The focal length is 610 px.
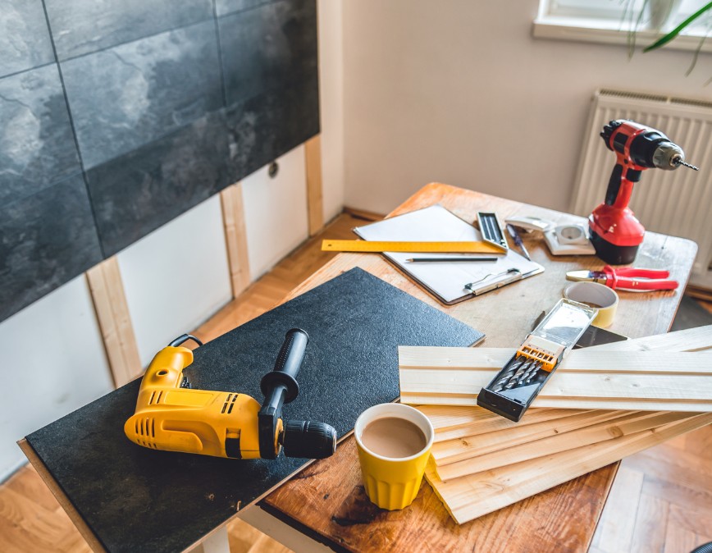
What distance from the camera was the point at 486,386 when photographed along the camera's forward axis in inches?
38.7

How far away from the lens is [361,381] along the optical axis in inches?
40.6

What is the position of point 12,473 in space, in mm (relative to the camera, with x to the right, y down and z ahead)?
(-1047, 602, 1852)

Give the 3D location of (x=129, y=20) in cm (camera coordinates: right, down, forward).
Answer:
(-65, -73, 174)

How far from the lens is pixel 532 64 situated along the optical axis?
8.07 ft

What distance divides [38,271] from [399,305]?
3.53ft

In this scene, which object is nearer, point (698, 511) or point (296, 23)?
point (698, 511)

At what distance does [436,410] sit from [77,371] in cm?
144

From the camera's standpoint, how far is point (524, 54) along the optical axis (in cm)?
246

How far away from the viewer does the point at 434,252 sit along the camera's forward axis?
1429 mm

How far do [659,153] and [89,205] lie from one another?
59.1 inches

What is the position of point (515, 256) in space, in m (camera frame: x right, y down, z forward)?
(0.37, -0.05, 1.42)

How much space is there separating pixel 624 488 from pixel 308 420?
1272 millimetres

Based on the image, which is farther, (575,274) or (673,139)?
(673,139)

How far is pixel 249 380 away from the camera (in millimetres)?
1027

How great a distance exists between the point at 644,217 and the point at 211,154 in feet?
5.69

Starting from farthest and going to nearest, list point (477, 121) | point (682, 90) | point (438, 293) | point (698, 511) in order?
point (477, 121)
point (682, 90)
point (698, 511)
point (438, 293)

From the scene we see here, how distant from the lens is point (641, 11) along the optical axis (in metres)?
2.20

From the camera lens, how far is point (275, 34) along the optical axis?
237 cm

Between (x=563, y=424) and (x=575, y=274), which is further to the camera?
(x=575, y=274)

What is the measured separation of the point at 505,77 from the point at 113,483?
2236 mm

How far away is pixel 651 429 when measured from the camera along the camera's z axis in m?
0.94

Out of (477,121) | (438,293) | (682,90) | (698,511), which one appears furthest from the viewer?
(477,121)
